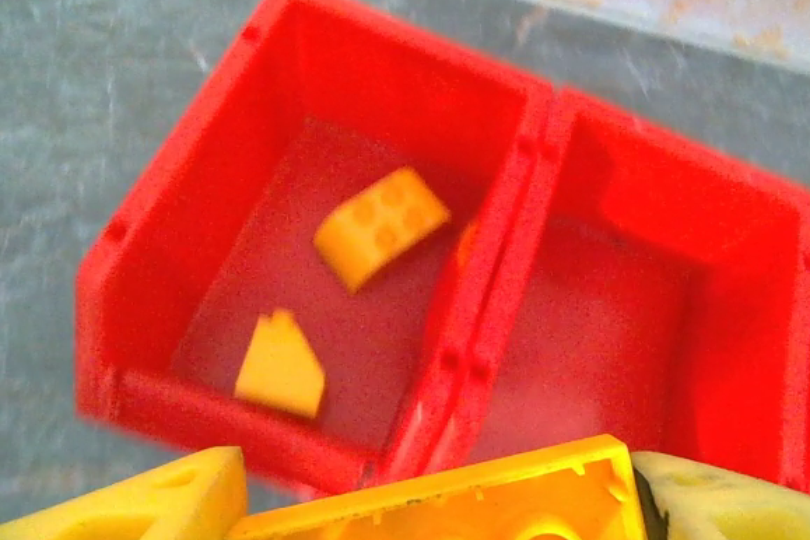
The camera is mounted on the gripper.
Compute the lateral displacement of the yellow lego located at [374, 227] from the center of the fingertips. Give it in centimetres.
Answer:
3.3 centimetres to the left
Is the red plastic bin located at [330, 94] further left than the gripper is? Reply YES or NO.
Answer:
YES
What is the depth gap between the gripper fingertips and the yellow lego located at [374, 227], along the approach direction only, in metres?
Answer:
0.159 metres
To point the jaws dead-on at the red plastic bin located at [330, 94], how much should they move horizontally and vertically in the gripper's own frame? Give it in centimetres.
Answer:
5.6 centimetres to the left and 3.6 centimetres up
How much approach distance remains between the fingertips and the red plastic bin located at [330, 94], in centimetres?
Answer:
19.7 centimetres
